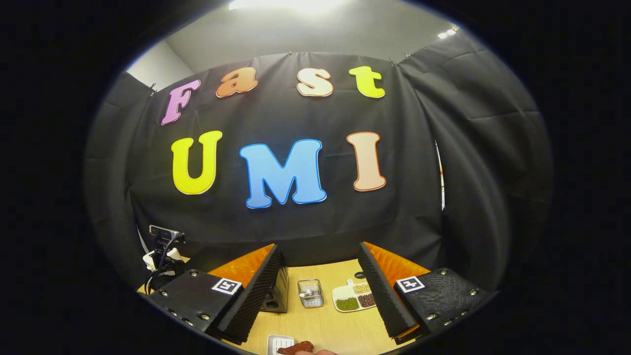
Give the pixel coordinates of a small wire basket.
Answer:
(310, 292)

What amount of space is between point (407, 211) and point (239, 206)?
735 mm

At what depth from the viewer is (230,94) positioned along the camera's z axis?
1.860 ft

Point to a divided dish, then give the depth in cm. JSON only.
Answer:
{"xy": [354, 298], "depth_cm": 36.8}

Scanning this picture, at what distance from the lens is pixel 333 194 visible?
61.8cm

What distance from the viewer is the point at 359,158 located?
2.049ft

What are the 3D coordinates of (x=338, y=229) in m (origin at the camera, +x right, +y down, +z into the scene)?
(0.091, 0.224, 0.621)

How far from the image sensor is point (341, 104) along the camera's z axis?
62.0 cm

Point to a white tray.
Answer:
(279,342)

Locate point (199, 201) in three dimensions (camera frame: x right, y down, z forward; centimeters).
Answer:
(-52.3, 10.2, 55.9)

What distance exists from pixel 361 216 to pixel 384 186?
17.7cm

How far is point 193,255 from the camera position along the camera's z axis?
1.777ft

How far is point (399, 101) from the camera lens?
2.071 feet

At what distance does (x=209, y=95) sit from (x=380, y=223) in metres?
1.092

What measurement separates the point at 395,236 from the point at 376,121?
61.6 cm

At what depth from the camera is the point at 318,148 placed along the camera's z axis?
0.611m

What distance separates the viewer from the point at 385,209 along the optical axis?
637 mm
